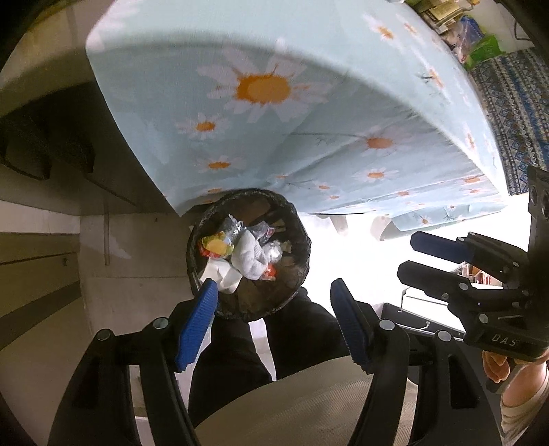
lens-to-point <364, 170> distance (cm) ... 22.1
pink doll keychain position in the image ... not in frame
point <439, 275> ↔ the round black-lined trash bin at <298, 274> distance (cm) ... 34.6
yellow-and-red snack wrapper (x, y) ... <214, 246>
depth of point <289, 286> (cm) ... 43.8
